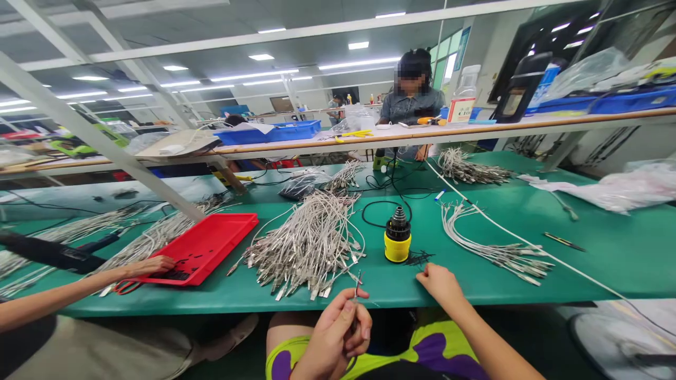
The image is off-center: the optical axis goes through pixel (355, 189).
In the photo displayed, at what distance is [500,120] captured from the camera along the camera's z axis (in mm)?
565

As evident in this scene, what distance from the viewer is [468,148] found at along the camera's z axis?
11.573 feet

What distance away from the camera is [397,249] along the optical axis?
1.581 ft

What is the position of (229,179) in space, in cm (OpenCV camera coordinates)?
(-77.7, -8.3, 102.7)

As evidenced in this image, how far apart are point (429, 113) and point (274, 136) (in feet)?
3.300

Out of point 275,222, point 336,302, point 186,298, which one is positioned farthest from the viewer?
point 275,222

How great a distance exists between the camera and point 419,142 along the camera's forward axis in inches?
20.95

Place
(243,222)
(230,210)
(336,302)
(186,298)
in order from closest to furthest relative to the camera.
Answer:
(336,302) → (186,298) → (243,222) → (230,210)

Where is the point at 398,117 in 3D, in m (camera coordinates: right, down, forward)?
(0.306, -0.686, 1.186)

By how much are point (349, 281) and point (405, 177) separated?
81.4 centimetres

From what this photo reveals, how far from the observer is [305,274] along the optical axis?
0.511 metres

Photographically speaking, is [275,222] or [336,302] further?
[275,222]

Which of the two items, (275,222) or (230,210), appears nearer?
(275,222)

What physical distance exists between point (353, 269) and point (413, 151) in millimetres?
1212

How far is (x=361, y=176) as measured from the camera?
116.0cm

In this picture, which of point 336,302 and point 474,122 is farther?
point 474,122

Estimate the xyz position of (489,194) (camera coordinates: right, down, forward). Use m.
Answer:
(0.692, 0.029, 0.856)

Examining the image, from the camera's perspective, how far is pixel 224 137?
0.612 m

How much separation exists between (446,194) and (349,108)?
0.712 m

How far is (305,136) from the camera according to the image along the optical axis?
2.044ft

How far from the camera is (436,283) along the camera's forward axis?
40.3cm

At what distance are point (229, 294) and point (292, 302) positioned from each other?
222 millimetres

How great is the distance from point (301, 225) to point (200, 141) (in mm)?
589
